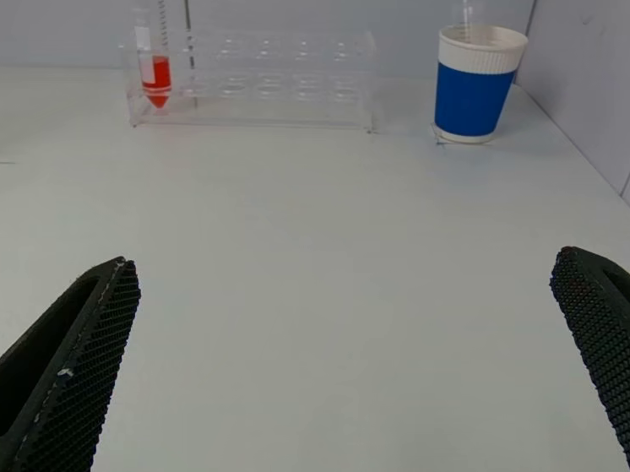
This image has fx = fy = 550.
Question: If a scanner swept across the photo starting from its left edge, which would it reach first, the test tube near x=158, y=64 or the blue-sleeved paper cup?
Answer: the test tube

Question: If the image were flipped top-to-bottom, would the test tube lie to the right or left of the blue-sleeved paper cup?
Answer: left

